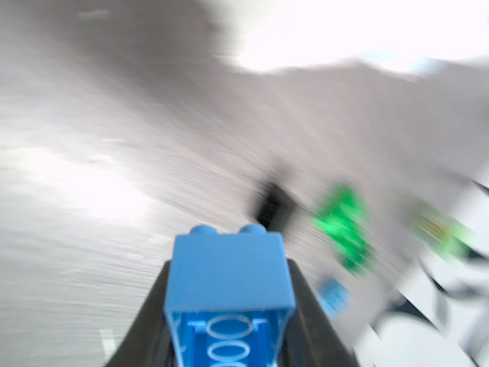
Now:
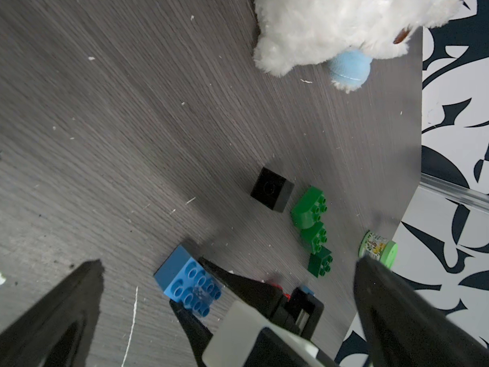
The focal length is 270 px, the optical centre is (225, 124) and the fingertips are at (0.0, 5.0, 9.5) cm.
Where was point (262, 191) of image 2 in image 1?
[263, 216]
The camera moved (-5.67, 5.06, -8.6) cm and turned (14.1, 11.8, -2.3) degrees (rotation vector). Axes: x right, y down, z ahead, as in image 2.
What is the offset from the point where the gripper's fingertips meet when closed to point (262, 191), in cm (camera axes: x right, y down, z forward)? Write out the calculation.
Same point in image 1: (263, 216)
Lens distortion: small
With the camera's turn undone = (263, 216) rotated by (-14.1, -11.8, 2.3) degrees = (202, 298)
Disparity in y = 298 - 191 = 107 px
Pixels from centre = 298 - 124 = 174 px
Depth = (focal length · move down - pixels from centre · move ahead) / disparity = (270 · 5.06 - 174 · (-8.6)) / 107 = (1366.2 - (-1496.4)) / 107 = 2862.6 / 107 = 26.8 cm
Right of the camera ≈ 3.7 cm
Down from the camera ≈ 6.3 cm
Offset = (right, down, depth) - fingertips = (3.7, 6.3, 26.8) - (0.0, 5.0, 9.5) = (3.7, 1.3, 17.3) cm
Between the fingers? no
